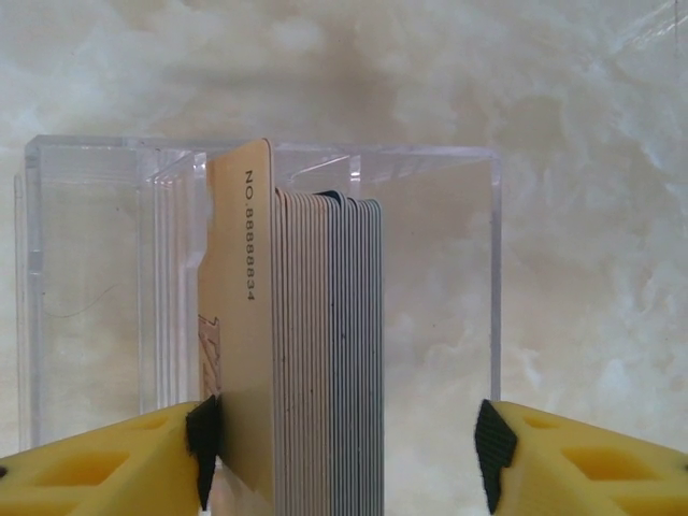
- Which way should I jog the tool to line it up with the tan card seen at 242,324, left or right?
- I'd say left.
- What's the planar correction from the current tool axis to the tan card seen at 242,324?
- Shift 22 mm left and 22 mm up.
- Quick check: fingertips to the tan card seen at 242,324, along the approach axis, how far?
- Estimated 6 mm.
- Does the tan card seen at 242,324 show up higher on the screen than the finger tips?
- Yes.
